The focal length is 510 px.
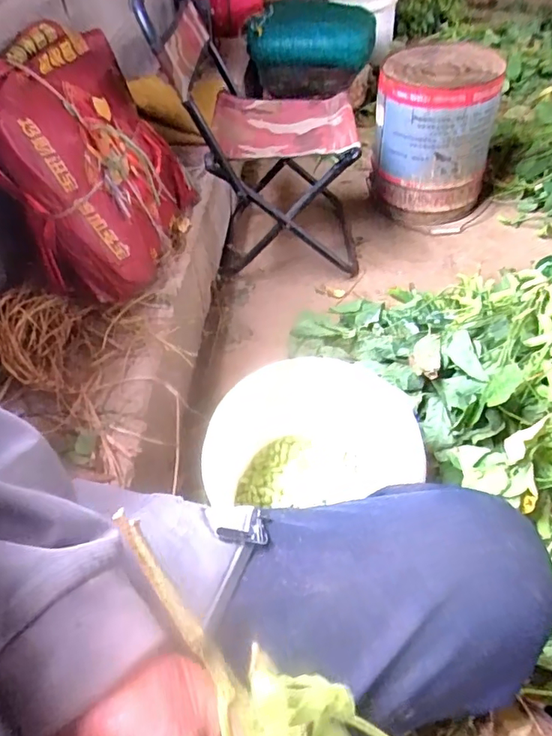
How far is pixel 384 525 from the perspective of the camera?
1.071ft

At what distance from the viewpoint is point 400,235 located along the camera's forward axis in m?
1.390

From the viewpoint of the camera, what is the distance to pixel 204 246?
108.6 cm

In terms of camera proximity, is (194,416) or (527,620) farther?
(194,416)

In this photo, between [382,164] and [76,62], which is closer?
[76,62]

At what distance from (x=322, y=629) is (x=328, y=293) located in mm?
956

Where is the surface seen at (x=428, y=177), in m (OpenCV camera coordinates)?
(0.386, -0.483, 1.293)

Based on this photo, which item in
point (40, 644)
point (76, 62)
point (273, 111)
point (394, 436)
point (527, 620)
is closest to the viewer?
point (40, 644)

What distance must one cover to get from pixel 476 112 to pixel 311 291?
0.591m

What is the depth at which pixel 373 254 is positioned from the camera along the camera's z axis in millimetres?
1329

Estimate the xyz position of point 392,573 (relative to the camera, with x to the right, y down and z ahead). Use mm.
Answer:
(69, 122, 302)

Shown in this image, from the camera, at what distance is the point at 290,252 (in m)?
1.269

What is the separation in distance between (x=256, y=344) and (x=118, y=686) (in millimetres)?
922

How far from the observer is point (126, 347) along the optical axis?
794 millimetres

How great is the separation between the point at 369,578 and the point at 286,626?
5.6cm

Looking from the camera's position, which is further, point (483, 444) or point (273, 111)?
point (273, 111)

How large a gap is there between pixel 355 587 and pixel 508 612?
0.087m

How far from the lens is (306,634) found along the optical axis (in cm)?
29.8

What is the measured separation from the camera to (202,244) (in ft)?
3.528

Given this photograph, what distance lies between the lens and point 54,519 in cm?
24.8

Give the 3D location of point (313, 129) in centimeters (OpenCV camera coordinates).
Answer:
(8.4, -53.0, 113.4)

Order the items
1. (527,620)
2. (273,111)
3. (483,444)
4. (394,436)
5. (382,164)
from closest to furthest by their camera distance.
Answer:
(527,620) < (483,444) < (394,436) < (273,111) < (382,164)

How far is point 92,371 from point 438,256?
3.023ft
